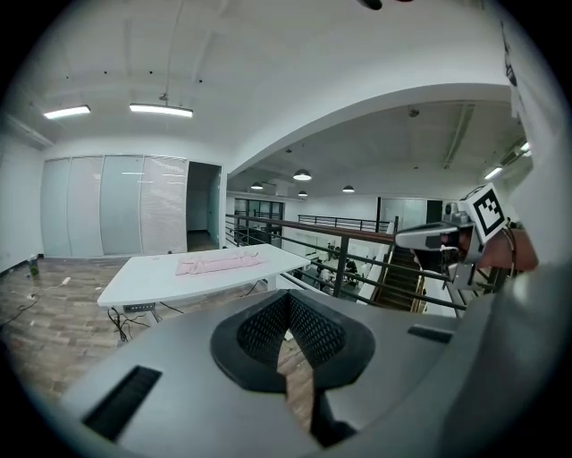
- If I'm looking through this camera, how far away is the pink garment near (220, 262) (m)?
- The pink garment near (220, 262) sits about 0.71 meters away.
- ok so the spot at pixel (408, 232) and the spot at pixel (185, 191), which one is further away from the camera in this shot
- The spot at pixel (185, 191).
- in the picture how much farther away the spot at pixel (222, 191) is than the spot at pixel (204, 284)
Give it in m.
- by 2.74 meters
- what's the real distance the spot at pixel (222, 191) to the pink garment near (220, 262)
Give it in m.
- Around 3.09 meters, point to point.
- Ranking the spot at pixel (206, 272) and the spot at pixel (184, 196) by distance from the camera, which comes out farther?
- The spot at pixel (184, 196).
